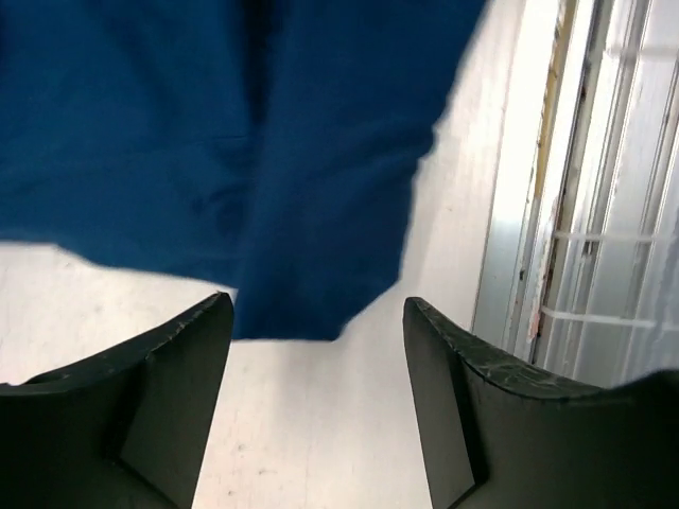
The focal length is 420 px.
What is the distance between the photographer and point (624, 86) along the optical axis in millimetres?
228

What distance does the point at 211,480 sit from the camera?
27.0cm

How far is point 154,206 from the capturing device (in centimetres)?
21.2

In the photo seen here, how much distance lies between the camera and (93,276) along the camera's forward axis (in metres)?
0.248

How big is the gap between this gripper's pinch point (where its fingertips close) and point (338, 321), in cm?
9.1

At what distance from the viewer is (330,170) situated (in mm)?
202

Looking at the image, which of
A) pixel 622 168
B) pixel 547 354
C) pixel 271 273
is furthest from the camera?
pixel 547 354

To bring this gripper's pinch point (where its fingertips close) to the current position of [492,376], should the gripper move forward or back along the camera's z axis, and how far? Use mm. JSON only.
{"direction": "back", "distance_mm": 72}

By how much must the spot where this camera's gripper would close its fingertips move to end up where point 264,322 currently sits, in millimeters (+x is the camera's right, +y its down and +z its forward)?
(-30, 17, 70)

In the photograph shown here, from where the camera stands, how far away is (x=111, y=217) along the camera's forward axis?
215mm

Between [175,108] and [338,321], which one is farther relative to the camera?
[338,321]

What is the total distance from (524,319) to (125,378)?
24.7cm

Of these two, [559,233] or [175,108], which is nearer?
[175,108]

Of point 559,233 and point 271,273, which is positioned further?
point 559,233

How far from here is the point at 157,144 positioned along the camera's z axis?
0.684ft

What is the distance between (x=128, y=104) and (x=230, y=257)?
0.092 m

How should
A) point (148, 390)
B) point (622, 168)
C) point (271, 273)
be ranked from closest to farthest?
point (148, 390)
point (271, 273)
point (622, 168)

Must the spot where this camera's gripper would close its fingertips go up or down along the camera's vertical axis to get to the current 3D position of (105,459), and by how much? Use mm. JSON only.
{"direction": "down", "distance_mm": 18}

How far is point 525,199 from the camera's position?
0.827 feet

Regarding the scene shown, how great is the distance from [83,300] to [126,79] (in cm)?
13.3

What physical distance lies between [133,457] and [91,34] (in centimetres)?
21.1

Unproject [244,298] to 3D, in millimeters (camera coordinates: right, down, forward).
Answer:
(-43, 20, 208)

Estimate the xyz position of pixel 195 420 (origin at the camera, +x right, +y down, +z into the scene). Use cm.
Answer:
(-3.8, 4.5, 11.5)

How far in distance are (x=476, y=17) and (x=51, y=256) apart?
10.87 inches

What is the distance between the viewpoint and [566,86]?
0.241 meters

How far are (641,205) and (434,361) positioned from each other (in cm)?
21.1

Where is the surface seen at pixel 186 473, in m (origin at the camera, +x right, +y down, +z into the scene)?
(-0.038, 0.056, 0.107)
